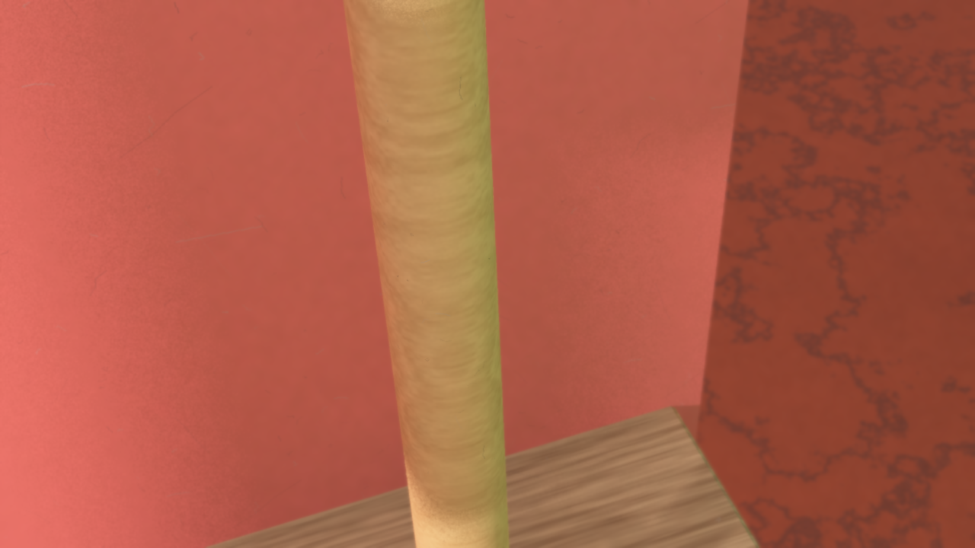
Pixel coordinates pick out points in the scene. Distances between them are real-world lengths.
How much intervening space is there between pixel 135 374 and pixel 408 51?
21.0 cm

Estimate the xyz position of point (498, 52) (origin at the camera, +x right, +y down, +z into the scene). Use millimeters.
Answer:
(3, -57, 326)

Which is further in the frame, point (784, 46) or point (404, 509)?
point (784, 46)

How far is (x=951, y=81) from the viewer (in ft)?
6.634

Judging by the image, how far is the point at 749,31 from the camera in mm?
2147

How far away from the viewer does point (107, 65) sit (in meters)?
0.291

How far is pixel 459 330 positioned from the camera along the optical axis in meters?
0.214

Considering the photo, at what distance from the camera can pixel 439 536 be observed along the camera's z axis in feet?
0.837

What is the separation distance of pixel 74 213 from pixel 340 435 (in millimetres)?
124

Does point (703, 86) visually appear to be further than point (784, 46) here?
No

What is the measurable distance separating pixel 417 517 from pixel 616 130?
0.144 meters

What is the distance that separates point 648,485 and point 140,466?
0.166m

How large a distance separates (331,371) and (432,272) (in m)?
0.185

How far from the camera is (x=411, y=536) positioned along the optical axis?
41.6 centimetres

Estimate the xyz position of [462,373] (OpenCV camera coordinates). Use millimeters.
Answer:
(-4, 17, 221)

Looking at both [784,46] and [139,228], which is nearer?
[139,228]

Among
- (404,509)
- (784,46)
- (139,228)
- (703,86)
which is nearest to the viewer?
(139,228)

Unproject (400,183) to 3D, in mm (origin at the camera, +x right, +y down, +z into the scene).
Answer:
(-13, -14, 192)

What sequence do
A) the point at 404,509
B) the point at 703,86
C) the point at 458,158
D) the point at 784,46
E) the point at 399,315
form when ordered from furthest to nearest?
the point at 784,46 > the point at 404,509 > the point at 703,86 > the point at 399,315 > the point at 458,158

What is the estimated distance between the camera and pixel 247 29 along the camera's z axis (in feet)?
0.974

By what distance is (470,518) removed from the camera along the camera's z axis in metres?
0.250

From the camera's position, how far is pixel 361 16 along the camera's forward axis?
0.174 meters

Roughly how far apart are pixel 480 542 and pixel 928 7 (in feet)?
6.986
